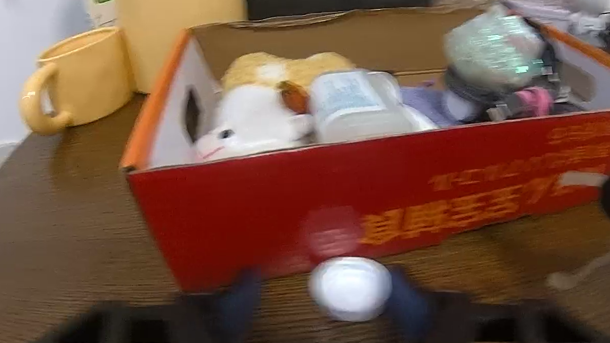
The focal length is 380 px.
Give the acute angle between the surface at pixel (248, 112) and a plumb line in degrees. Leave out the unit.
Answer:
80
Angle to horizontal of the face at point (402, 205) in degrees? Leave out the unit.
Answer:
86
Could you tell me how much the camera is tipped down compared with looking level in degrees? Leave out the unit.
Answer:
35
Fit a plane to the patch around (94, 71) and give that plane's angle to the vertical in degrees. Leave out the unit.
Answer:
0
